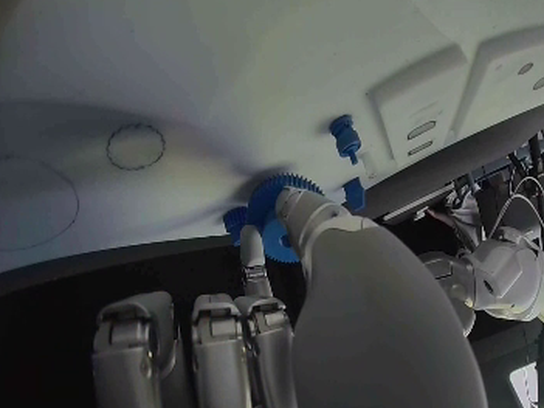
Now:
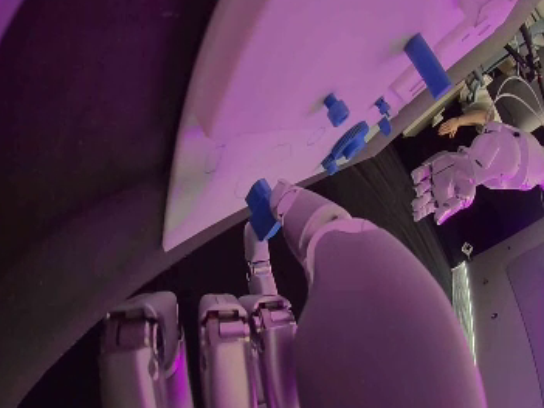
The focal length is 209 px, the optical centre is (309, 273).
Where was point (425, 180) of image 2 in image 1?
hidden
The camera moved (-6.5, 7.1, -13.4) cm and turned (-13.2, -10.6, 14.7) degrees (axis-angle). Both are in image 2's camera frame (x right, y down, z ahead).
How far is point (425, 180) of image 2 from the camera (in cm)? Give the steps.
Match in image 1: hidden, so can't triangulate
Depth ≈ 35.4 cm
